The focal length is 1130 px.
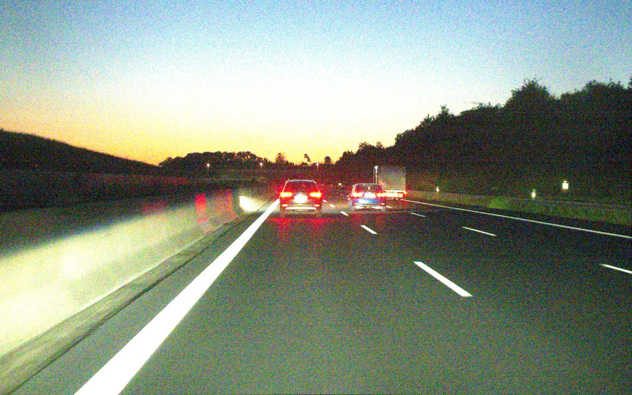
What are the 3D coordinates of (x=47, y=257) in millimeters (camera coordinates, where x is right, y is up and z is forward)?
(-2806, -668, 11903)

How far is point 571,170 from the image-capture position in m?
78.8

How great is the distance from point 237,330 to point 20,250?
2.31m

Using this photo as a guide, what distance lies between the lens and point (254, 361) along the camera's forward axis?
9.67m

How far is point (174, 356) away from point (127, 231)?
7485 mm

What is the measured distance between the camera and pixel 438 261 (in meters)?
21.6

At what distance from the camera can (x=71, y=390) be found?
8.16m

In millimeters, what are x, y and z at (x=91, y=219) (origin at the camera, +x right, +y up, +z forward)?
(-2829, -321, 14341)

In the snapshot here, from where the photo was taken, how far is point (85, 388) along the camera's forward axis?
8.26 m

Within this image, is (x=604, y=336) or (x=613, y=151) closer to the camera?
(x=604, y=336)

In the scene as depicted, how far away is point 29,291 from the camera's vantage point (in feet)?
36.0

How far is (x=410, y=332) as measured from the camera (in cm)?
1152

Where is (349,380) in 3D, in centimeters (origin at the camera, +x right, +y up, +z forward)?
(28, -144, 874)

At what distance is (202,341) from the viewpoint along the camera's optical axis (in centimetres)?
1074

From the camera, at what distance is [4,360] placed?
9.38m

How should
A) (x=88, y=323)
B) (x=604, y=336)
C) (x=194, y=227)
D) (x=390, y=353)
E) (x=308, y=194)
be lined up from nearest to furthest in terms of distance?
1. (x=390, y=353)
2. (x=604, y=336)
3. (x=88, y=323)
4. (x=194, y=227)
5. (x=308, y=194)

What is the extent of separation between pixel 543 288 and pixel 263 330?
20.4 ft

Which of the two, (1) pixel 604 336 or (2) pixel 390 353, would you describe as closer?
(2) pixel 390 353

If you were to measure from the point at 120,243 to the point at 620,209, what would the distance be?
3656 cm

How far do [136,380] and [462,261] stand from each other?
13686mm

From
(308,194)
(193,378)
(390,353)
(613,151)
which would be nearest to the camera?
(193,378)

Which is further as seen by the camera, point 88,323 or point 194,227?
point 194,227

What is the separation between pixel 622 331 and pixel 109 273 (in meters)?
6.82
